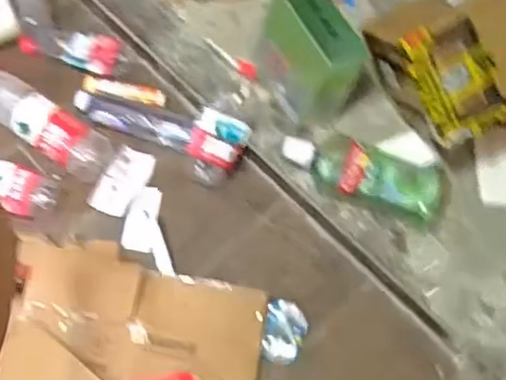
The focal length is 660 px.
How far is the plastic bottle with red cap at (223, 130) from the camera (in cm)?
114.2
